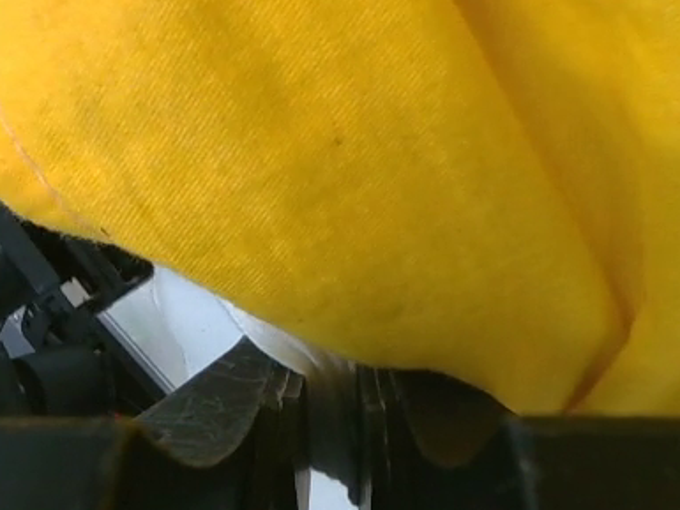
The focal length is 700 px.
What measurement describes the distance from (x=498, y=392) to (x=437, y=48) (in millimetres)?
48

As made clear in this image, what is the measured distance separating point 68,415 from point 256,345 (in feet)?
1.403

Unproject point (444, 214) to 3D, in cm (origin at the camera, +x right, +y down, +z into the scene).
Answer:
(1.3, -0.5, 8.3)

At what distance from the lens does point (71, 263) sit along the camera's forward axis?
276 millimetres

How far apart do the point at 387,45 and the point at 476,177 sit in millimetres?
19

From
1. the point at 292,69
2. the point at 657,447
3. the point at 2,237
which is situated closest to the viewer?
the point at 657,447

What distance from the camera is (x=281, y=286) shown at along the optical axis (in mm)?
83

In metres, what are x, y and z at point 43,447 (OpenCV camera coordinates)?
(-0.014, 0.009, 0.033)

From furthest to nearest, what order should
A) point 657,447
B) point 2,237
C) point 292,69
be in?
point 2,237 → point 292,69 → point 657,447

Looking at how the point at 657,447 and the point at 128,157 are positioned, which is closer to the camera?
the point at 657,447

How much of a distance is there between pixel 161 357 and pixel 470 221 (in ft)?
1.410

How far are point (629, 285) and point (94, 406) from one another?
1.485 ft

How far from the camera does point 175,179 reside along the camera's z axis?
3.06 inches

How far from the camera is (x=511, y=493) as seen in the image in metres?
0.033

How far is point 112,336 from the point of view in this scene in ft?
1.673

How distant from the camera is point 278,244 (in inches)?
3.18

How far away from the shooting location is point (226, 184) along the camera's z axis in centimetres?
7.8

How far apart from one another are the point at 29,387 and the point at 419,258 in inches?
17.49

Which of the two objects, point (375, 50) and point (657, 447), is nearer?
point (657, 447)

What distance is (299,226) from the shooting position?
8.0 cm

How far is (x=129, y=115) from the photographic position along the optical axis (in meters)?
0.077

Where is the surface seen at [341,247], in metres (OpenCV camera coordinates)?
(0.000, -0.001, 0.082)

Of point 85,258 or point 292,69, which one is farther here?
point 85,258
